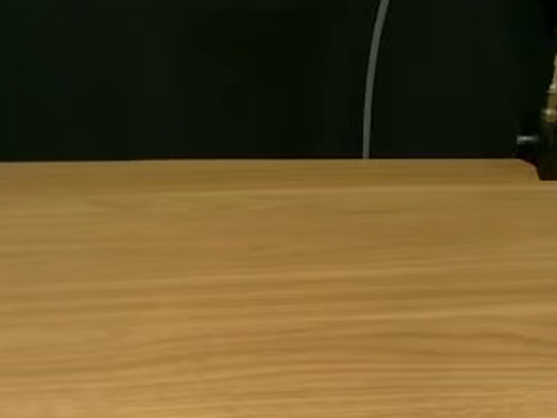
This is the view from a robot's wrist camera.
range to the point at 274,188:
56.2 centimetres
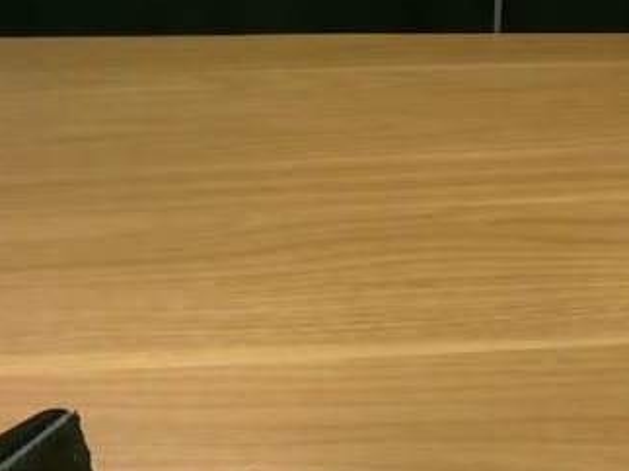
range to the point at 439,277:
35.0 centimetres
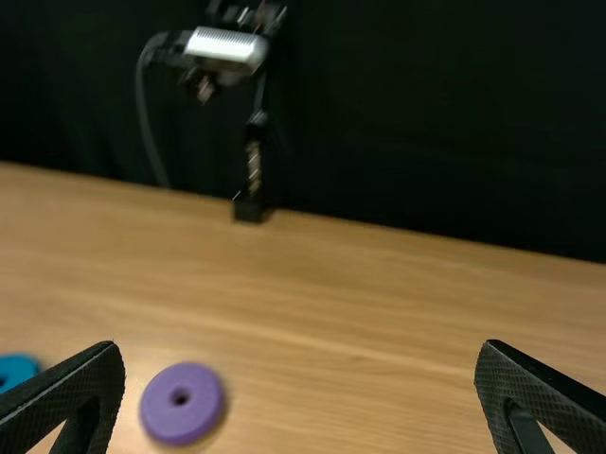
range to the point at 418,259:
53.4 centimetres
